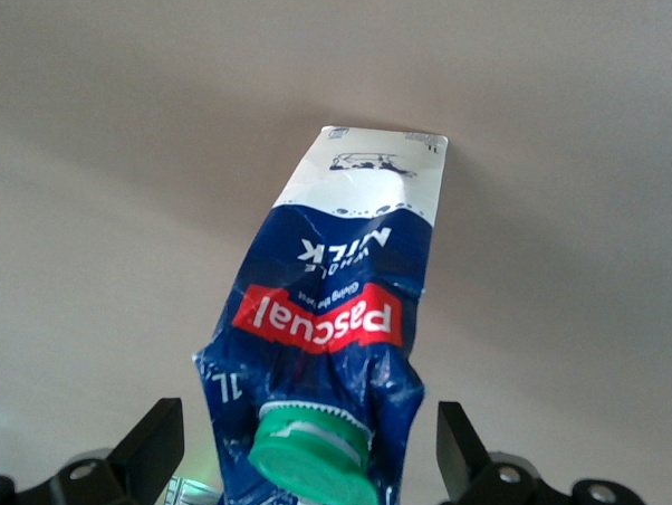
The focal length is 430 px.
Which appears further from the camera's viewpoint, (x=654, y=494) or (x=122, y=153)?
(x=654, y=494)

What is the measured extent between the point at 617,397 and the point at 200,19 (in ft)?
1.284

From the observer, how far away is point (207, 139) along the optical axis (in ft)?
0.916

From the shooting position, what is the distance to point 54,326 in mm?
430

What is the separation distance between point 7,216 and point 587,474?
1.816 feet

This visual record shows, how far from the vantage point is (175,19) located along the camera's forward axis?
0.242m

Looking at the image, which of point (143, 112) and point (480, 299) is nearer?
point (143, 112)

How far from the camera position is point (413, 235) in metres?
0.148

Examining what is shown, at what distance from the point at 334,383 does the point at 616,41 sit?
214 millimetres

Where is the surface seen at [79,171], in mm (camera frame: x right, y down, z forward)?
(-186, -59, 315)

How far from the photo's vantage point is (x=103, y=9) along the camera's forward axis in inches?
9.73

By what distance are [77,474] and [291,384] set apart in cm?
5.5

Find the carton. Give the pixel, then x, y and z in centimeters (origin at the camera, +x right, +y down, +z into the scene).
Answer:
[332, 342], at (-0.1, 2.5, 12.1)

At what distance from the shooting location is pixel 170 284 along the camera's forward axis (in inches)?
14.22

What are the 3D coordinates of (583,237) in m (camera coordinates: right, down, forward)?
(0.153, -0.009, 0.263)

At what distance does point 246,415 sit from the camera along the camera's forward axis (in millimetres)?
113

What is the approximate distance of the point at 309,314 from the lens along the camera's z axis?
0.432ft

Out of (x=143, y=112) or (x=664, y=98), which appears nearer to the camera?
(x=664, y=98)
